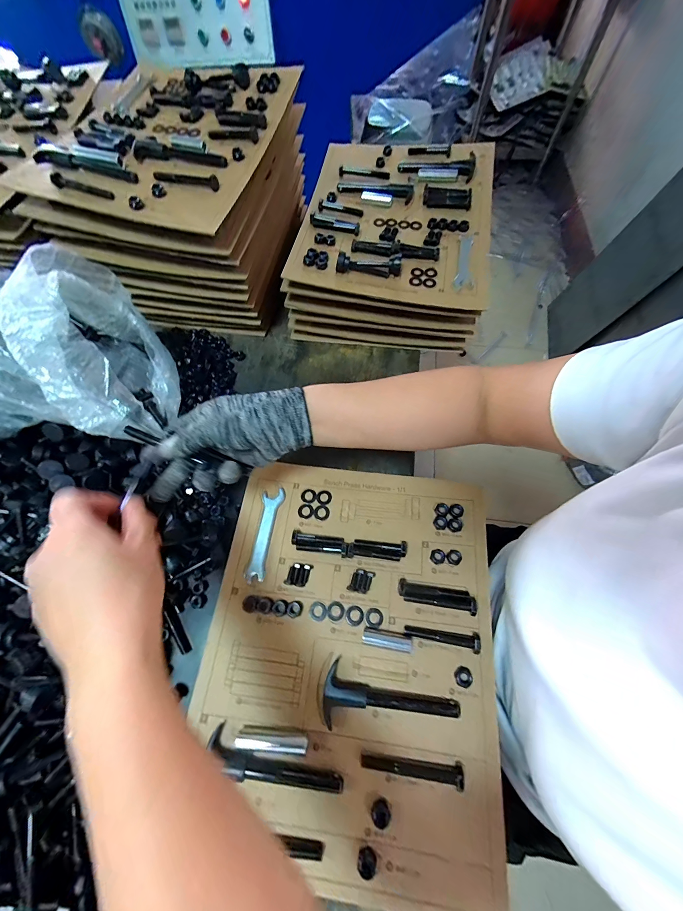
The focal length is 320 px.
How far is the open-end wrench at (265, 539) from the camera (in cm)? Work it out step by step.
Edges: (278, 489), (255, 582)
True span parallel to the image plane ~ 11.7 cm
Span in pixels = sqrt((278 - 255)**2 + (582 - 489)**2) = 96 px
Distance from the camera = focal length * true span / span in pixels = 320 * 11.7 / 96 = 39.0 cm
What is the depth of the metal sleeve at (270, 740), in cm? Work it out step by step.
Edges: (234, 739), (308, 746)
True span parallel to the image plane ~ 7.1 cm
Span in pixels = sqrt((308 - 234)**2 + (746 - 739)**2) = 74 px
Distance from the camera = focal length * true span / span in pixels = 320 * 7.1 / 74 = 30.7 cm
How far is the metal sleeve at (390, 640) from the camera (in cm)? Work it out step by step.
Edges: (362, 635), (412, 645)
True span parallel to the image plane ~ 5.4 cm
Span in pixels = sqrt((412 - 362)**2 + (645 - 635)**2) = 51 px
Distance from the camera = focal length * true span / span in pixels = 320 * 5.4 / 51 = 33.9 cm
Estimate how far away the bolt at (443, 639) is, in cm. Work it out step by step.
Edges: (404, 626), (481, 645)
True span parallel to the image plane ~ 8.3 cm
Span in pixels = sqrt((481 - 404)**2 + (645 - 626)**2) = 79 px
Distance from the camera = focal length * true span / span in pixels = 320 * 8.3 / 79 = 33.6 cm
